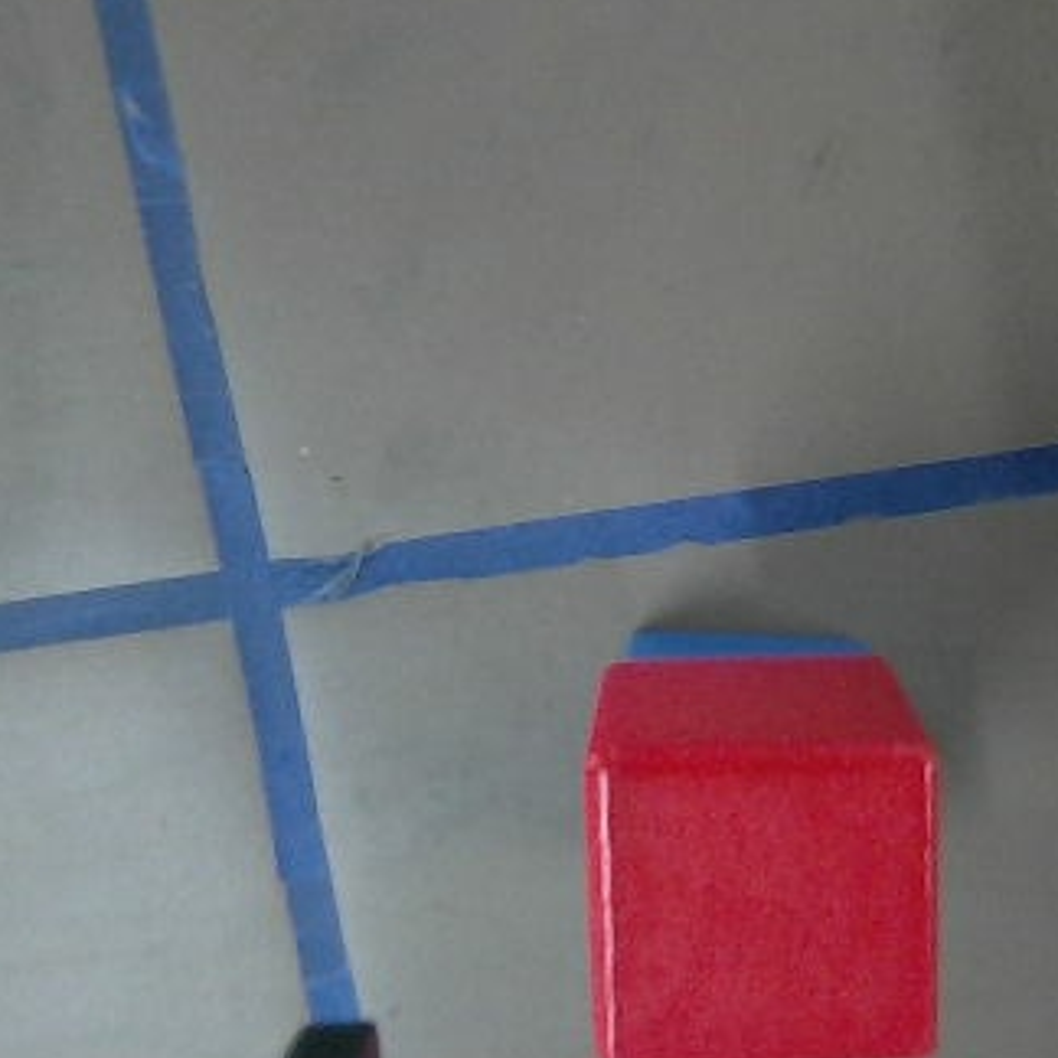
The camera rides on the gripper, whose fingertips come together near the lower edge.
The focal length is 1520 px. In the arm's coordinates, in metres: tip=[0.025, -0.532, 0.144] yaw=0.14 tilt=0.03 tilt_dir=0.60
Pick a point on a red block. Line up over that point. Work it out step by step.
Red block: at (762, 857)
Spot straight below the gripper: (800, 883)
Error right in the image ~ -0.005 m
Error up in the image ~ 0.004 m
Image right, in the arm's axes = (cos(yaw), sin(yaw)) = (cos(0.14), sin(0.14)) = (0.990, 0.140)
Image up, in the arm's axes = (-sin(yaw), cos(yaw)) = (-0.140, 0.990)
Move = error right * image right + error up * image up = -0.005 * (0.990, 0.140) + 0.004 * (-0.140, 0.990) = (-0.006, 0.003) m
New position = tip + move = (0.025, -0.532) + (-0.006, 0.003) = (0.019, -0.529) m
Distance to move = sqrt((-0.006)**2 + 0.003**2) = 0.007 m
Lined up to begin with (within 0.02 m)? 0.007 < 0.02, so yes
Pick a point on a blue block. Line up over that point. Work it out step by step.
Blue block: at (749, 648)
Spot straight below the gripper: (800, 883)
Error right in the image ~ -0.003 m
Error up in the image ~ 0.016 m
Image right, in the arm's axes = (cos(yaw), sin(yaw)) = (cos(0.14), sin(0.14)) = (0.990, 0.140)
Image up, in the arm's axes = (-sin(yaw), cos(yaw)) = (-0.140, 0.990)
Move = error right * image right + error up * image up = -0.003 * (0.990, 0.140) + 0.016 * (-0.140, 0.990) = (-0.005, 0.015) m
New position = tip + move = (0.025, -0.532) + (-0.005, 0.015) = (0.020, -0.517) m
Distance to move = sqrt((-0.005)**2 + 0.015**2) = 0.016 m
Lined up to begin with (within 0.02 m)? 0.016 < 0.02, so yes
